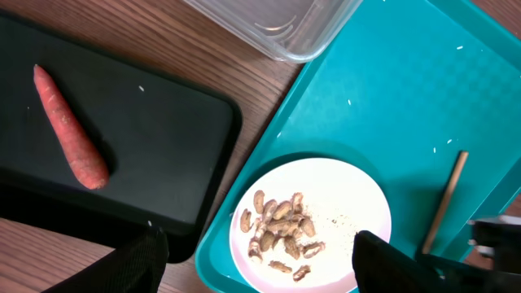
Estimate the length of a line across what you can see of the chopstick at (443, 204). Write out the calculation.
Real size: about 13.7 cm
Endpoints: (424, 253), (464, 152)
Size in pixels = sqrt((464 - 424)^2 + (253 - 152)^2) = 109 px
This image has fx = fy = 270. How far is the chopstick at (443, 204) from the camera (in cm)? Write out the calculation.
Distance from the camera = focal length * real size / size in pixels = 270 * 13.7 / 109 = 33.9 cm
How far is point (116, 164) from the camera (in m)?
0.285
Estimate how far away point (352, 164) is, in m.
0.303
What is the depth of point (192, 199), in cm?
30.1
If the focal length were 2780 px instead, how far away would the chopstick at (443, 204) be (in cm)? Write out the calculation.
Distance from the camera = focal length * real size / size in pixels = 2780 * 13.7 / 109 = 349.4 cm
